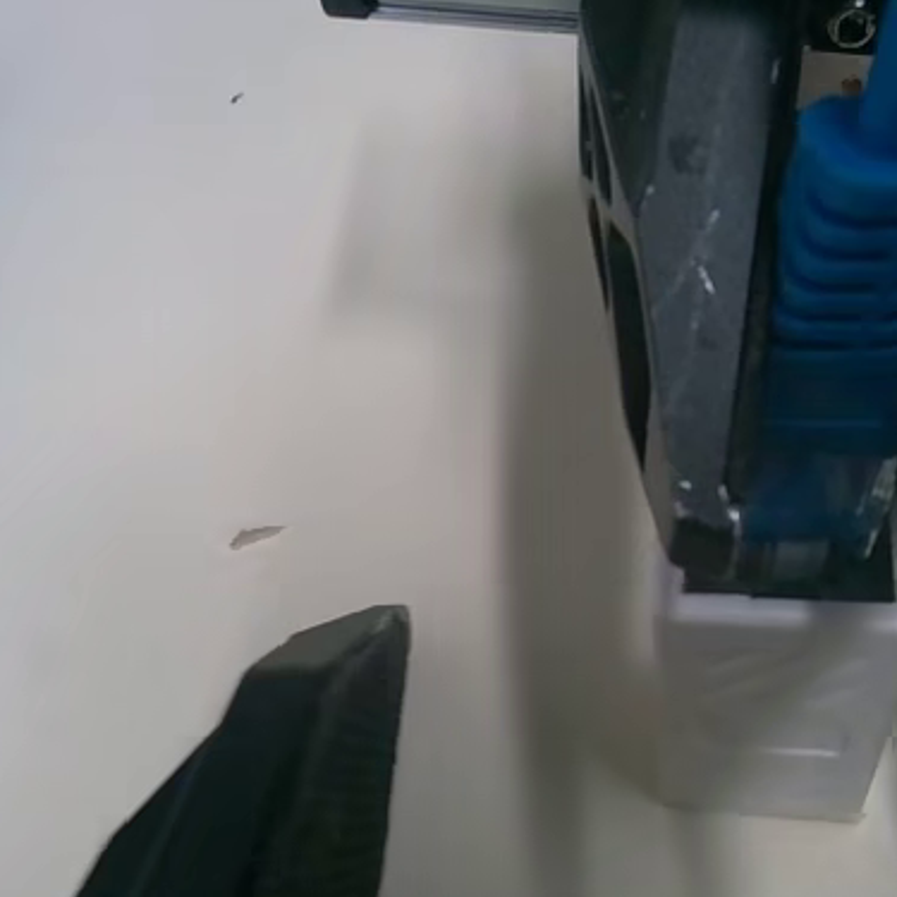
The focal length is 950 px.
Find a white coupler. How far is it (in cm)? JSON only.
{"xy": [783, 702], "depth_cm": 8.1}
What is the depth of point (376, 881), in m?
0.08
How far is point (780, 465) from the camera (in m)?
0.07
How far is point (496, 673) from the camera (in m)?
0.10
